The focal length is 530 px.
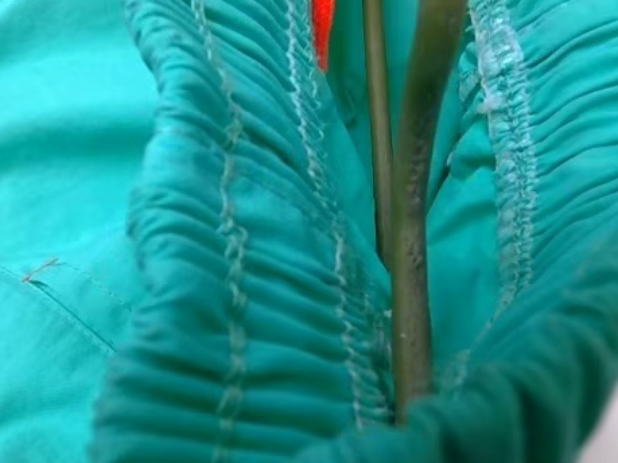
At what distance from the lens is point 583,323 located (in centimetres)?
9.5

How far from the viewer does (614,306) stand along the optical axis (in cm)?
8.8

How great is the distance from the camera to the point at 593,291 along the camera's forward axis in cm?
9.5

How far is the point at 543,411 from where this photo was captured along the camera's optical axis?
0.088 meters

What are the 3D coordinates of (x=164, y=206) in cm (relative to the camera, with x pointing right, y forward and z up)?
(-2.0, 7.6, 0.3)

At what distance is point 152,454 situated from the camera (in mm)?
103

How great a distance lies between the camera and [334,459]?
0.083 meters

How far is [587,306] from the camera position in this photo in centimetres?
9.6

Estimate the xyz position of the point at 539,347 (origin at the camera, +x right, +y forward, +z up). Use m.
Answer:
(0.043, 0.095, -0.021)

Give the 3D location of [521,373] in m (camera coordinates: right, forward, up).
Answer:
(0.038, 0.092, -0.025)

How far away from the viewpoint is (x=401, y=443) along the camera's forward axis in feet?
0.273

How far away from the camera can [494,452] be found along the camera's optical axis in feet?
0.273
